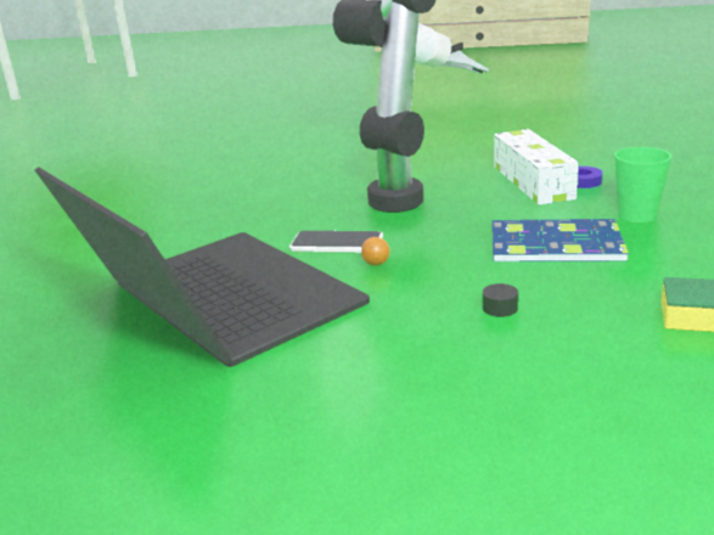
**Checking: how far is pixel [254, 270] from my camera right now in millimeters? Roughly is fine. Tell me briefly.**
Depth: 1145 mm.

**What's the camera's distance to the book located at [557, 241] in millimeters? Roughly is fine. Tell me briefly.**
Roughly 1157 mm.

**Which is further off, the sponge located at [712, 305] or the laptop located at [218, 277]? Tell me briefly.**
The laptop is more distant.

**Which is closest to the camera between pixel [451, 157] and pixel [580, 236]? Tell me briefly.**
That would be pixel [580, 236].

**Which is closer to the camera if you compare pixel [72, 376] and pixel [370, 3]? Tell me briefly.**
Pixel [72, 376], by the look of it.

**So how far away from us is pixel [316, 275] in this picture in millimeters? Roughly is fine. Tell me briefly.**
It's about 1115 mm away.

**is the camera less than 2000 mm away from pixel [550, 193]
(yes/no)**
yes

